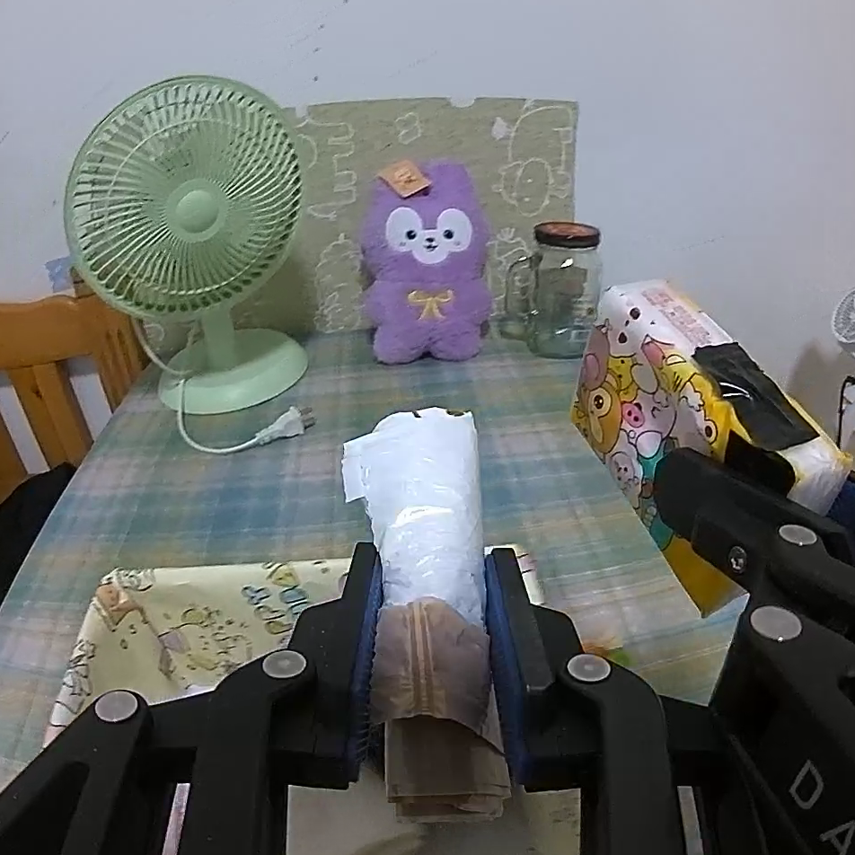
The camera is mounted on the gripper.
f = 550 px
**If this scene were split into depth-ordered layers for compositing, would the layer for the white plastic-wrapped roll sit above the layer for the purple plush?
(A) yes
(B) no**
(A) yes

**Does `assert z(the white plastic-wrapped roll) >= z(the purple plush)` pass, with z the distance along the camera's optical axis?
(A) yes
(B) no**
(B) no

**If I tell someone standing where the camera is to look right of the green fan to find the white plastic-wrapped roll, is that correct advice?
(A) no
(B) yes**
(B) yes

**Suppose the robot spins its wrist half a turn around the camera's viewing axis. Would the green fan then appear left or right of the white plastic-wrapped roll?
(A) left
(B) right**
(B) right

